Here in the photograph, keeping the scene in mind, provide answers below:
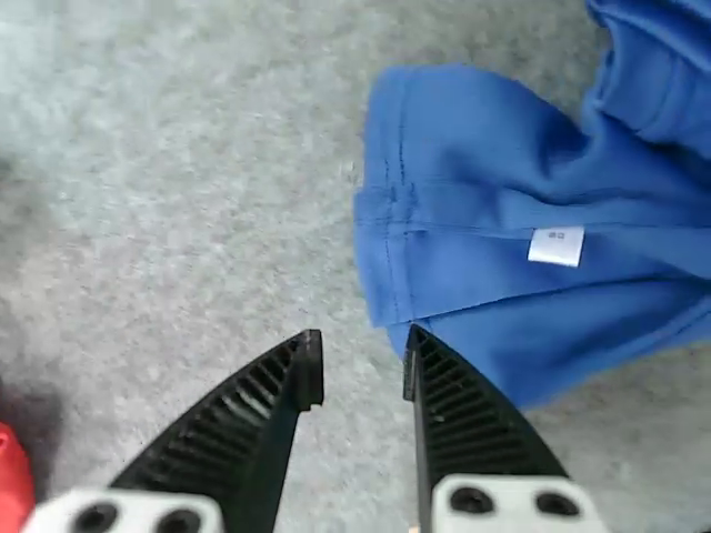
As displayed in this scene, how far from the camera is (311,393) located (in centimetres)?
12.3

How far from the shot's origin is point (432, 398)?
10.3 centimetres

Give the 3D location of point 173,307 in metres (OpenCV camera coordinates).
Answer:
(-0.071, 0.019, 0.211)

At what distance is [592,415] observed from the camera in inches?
8.24

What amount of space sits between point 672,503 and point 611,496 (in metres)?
0.027

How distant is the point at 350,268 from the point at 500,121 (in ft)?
0.255

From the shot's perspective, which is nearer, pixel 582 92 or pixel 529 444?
pixel 529 444

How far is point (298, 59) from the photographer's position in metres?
0.188

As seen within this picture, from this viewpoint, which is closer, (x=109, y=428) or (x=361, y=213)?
(x=361, y=213)

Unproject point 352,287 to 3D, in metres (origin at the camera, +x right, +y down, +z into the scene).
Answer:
(0.004, 0.010, 0.204)

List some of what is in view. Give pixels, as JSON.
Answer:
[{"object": "blue shirt", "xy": [523, 243]}]

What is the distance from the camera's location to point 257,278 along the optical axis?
0.675 ft

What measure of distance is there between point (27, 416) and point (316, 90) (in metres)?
0.192

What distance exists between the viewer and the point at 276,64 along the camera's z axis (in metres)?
0.189

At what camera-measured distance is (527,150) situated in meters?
0.167

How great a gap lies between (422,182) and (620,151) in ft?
0.209

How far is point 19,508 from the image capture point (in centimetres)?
21.8
